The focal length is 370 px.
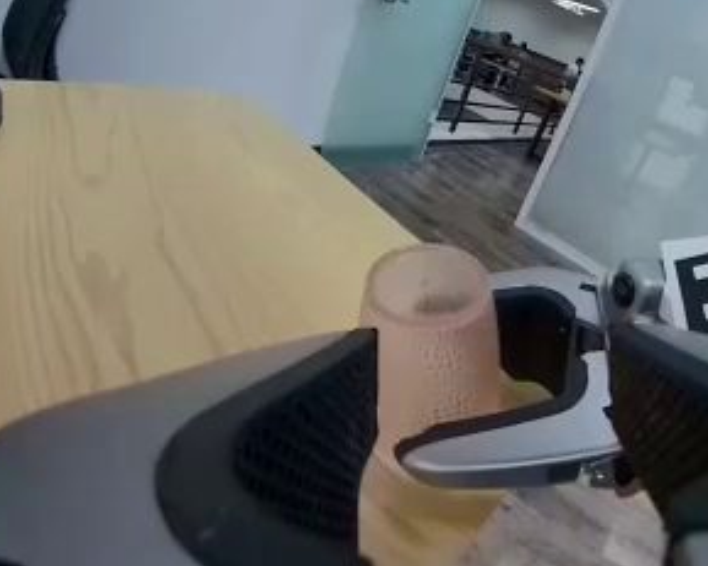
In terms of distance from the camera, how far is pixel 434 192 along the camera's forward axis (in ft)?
7.269

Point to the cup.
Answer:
(429, 349)

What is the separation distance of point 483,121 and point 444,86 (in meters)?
1.577

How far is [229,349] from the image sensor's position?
0.778ft

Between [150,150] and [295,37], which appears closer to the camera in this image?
[150,150]

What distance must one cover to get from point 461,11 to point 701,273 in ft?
7.836

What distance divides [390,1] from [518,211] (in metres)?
1.566

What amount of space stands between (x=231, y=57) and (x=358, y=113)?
0.800 meters

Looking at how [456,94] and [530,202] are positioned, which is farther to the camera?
[456,94]

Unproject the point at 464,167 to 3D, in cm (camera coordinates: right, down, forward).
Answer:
(81.7, -85.8, 265.3)

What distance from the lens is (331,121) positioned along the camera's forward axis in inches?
75.01

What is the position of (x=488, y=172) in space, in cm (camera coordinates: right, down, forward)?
(104.2, -84.4, 270.8)

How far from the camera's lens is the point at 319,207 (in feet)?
1.240

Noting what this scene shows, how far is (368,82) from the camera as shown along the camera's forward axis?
6.045ft

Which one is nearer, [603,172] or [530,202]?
[603,172]

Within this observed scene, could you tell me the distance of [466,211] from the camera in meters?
2.121

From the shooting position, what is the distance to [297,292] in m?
0.285

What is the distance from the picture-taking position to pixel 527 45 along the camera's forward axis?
303.6 cm
